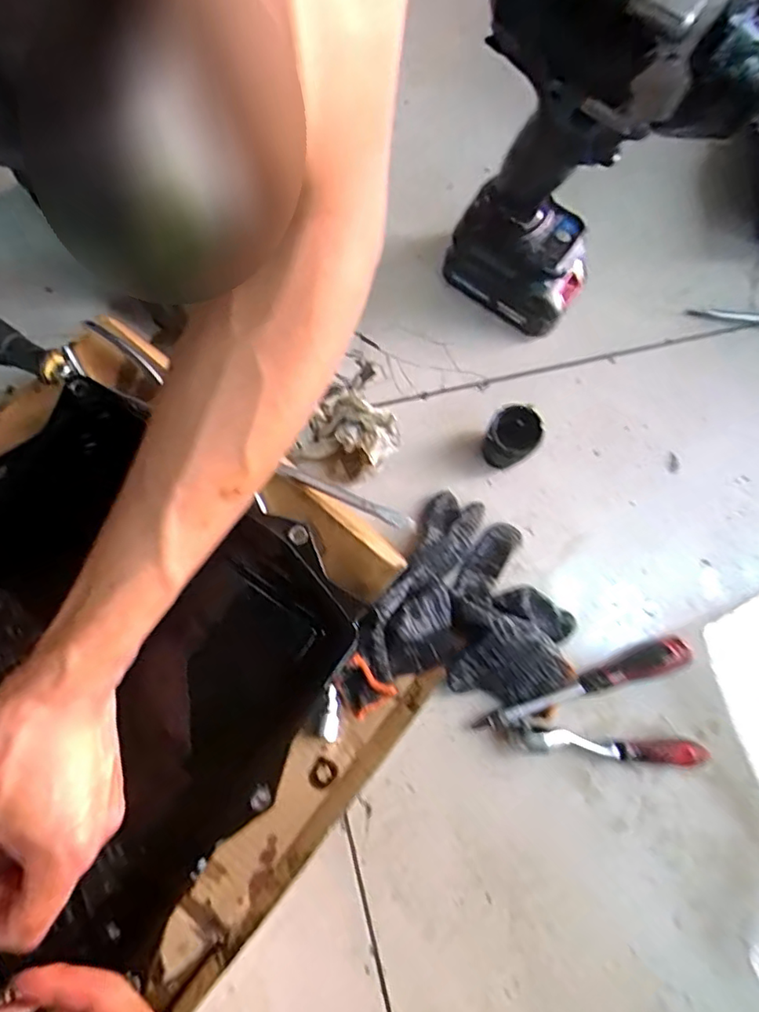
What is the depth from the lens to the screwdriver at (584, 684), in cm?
40.5
